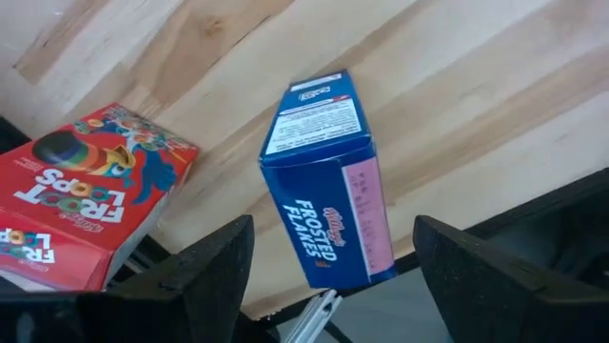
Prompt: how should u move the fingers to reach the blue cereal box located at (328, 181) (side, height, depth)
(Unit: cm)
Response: left by 0.2, up by 1.4, forward by 1.0

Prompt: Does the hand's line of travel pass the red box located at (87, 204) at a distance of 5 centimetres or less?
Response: nope

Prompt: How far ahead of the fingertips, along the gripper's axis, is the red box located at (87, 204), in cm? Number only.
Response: 4.2

